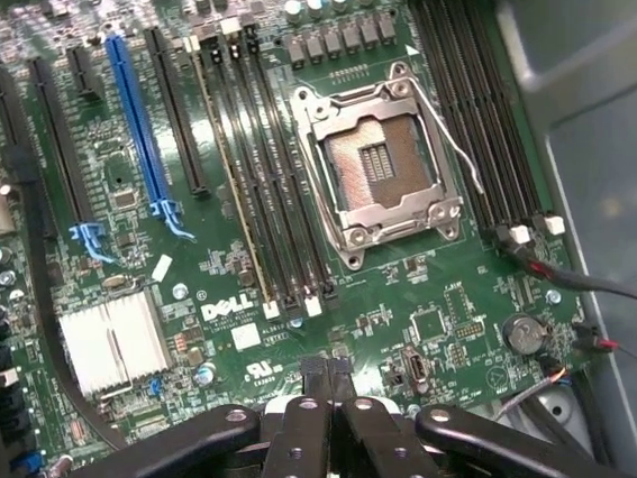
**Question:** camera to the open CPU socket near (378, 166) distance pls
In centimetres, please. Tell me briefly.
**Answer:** About 24.2 centimeters from the camera.

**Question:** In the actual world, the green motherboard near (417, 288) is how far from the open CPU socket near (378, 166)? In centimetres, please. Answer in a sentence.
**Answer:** I get 7.0 centimeters.

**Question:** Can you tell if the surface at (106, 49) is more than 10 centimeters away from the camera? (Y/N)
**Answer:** Y

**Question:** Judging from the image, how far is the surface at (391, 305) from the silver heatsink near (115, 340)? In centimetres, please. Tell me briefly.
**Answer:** Estimated: 14.4 centimeters.

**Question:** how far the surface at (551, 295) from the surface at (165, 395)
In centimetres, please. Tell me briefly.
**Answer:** Straight line: 21.7 centimeters.

